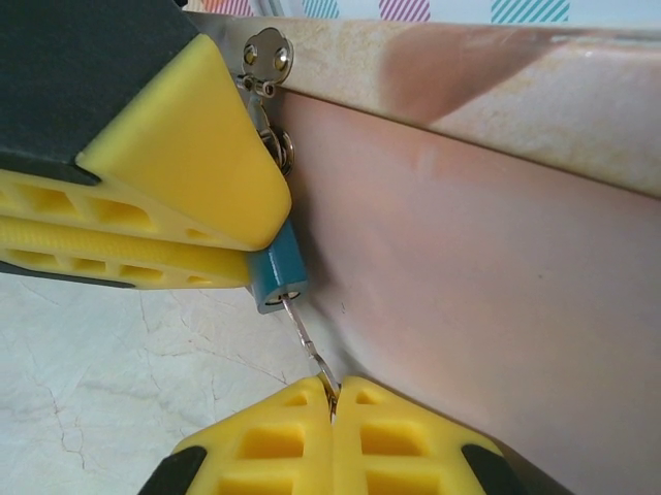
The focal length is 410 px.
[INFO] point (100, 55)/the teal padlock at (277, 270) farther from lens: the teal padlock at (277, 270)
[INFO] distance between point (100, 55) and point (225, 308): 8.3 in
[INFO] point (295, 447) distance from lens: 2.8 in
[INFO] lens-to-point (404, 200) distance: 2.8 in
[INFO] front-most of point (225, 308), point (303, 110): point (303, 110)
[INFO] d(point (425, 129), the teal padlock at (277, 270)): 1.6 in
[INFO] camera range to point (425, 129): 2.5 in
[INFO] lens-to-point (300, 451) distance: 2.8 in
